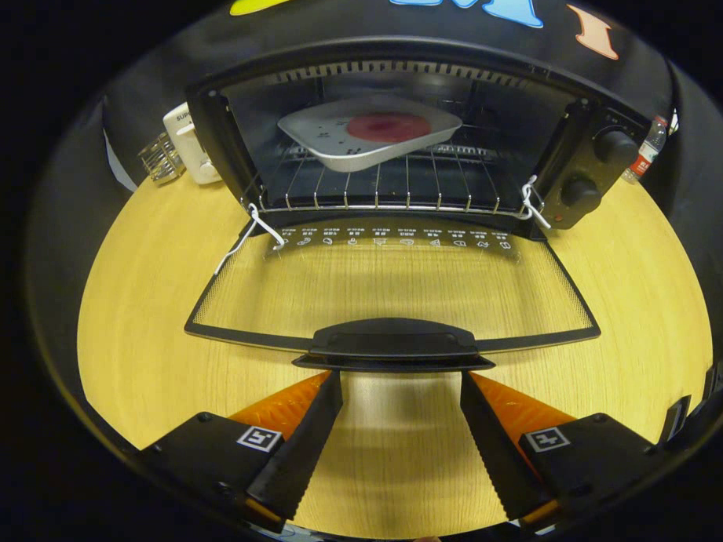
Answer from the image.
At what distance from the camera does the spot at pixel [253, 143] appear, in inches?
I'd say 6.8 in.
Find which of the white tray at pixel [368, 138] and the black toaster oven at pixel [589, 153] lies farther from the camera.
Probably the white tray.
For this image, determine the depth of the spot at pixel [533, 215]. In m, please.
About 0.166 m.
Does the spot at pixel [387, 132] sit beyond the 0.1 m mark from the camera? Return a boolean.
true
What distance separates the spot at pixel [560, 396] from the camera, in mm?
It's roughly 125 mm from the lens.
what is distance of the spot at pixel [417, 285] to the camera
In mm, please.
The spot at pixel [417, 285] sits about 197 mm away.
